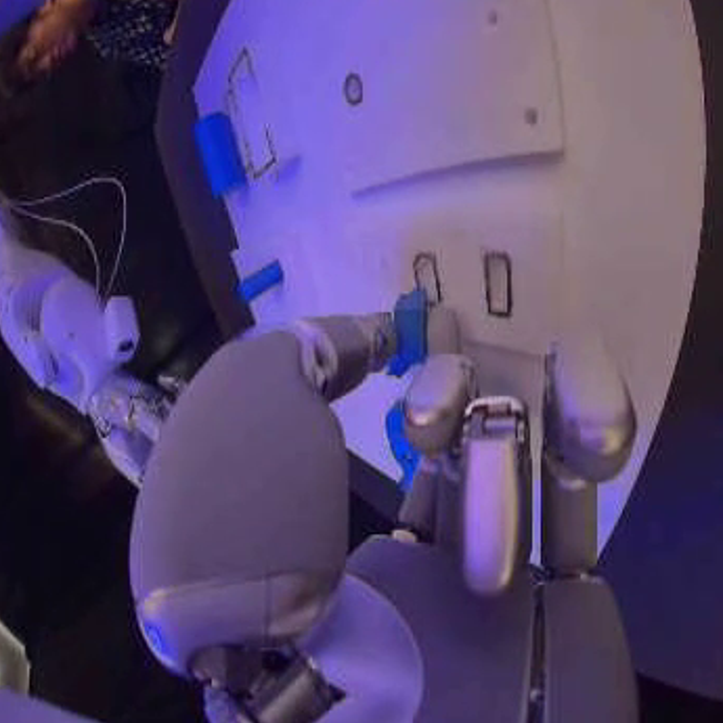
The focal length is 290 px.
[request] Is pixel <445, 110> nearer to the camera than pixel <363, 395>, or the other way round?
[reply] Pixel <445, 110>
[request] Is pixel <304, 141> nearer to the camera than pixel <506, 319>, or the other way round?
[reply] Pixel <506, 319>
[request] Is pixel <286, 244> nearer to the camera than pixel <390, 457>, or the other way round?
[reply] Pixel <286, 244>
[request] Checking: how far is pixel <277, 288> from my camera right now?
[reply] 256 millimetres
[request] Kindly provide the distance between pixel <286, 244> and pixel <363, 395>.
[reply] 121 millimetres
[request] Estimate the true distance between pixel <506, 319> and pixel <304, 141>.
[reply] 144 millimetres
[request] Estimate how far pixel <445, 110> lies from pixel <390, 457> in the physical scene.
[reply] 232 millimetres
